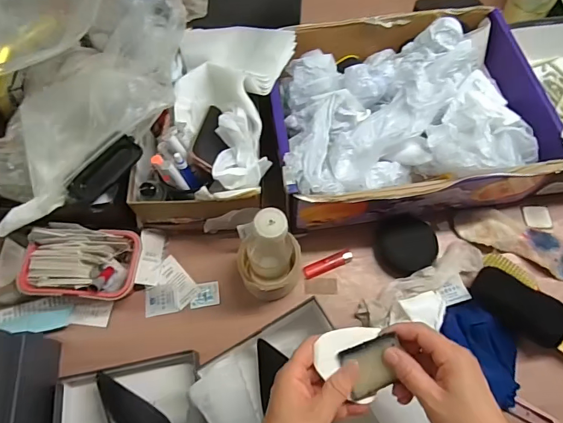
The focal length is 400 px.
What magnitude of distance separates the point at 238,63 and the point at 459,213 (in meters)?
0.444

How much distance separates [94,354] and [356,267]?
0.404 metres

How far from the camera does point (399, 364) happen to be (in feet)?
1.245

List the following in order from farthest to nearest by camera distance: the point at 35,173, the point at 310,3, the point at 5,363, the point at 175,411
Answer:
the point at 310,3, the point at 175,411, the point at 35,173, the point at 5,363

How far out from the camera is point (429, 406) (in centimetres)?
35.5

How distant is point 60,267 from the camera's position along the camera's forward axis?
0.602 metres

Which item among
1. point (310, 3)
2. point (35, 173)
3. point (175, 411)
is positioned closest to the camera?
point (35, 173)

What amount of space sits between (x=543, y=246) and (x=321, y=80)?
43.1 cm

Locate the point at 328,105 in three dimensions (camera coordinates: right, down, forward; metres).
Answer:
(0.066, -0.148, 0.551)

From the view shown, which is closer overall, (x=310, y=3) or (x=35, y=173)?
(x=35, y=173)

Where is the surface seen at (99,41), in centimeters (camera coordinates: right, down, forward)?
(-30.3, -28.2, 65.8)

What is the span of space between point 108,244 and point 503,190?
60.0 cm

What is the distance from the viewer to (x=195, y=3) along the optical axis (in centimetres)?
63.2

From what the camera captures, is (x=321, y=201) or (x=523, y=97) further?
(x=523, y=97)

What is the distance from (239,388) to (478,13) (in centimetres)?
68.8

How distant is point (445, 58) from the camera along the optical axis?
2.039ft

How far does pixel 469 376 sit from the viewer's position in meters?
0.354

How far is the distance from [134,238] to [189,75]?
11.98 inches

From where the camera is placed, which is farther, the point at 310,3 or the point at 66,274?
the point at 310,3

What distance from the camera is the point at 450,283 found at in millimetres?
613

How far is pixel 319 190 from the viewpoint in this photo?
537mm

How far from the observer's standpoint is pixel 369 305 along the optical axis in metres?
0.597

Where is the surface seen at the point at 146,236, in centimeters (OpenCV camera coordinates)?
(-20.8, 3.8, 62.8)
